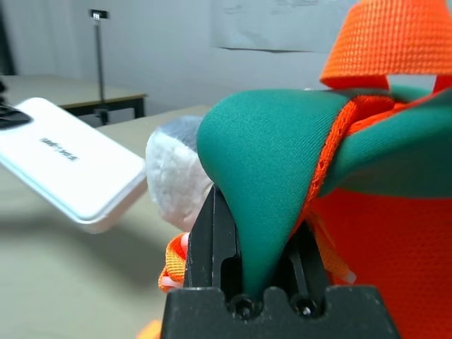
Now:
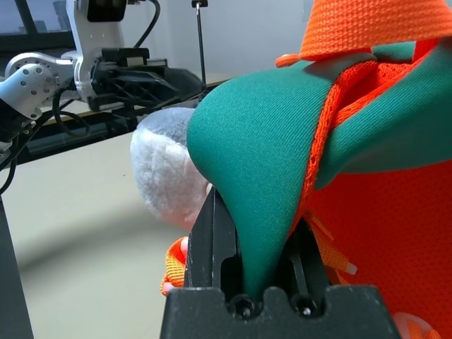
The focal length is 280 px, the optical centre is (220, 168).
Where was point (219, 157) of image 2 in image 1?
moved
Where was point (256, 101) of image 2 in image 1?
moved
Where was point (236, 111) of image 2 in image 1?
moved
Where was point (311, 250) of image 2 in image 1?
on the gripper
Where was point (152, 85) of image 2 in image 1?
out of view
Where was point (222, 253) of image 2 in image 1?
on the gripper
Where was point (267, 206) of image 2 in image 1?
moved
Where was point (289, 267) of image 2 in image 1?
on the gripper
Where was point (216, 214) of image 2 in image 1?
on the gripper
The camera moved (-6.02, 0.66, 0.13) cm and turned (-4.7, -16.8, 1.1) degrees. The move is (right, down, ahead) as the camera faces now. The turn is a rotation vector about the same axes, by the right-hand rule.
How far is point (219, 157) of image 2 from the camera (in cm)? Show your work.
Match in image 1: it moved, so can't triangulate
Depth ≈ 8.4 cm
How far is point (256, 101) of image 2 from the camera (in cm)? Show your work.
Match in image 1: it moved, so can't triangulate
Depth ≈ 8.2 cm
